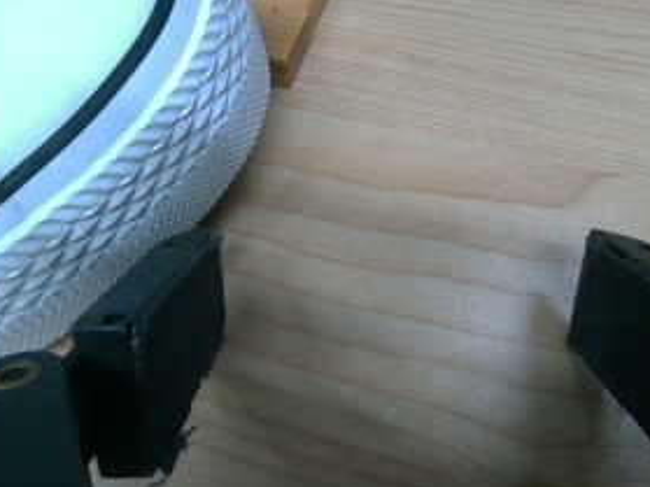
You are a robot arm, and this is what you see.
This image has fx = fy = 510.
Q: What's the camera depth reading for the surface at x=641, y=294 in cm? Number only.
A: 7.0
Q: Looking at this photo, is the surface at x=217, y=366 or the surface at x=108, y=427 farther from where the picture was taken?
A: surface at x=217, y=366
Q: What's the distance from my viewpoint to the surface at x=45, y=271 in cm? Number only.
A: 7.7
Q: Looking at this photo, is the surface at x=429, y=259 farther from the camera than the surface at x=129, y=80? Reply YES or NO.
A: YES.
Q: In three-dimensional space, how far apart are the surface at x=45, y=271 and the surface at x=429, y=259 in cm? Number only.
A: 7.2
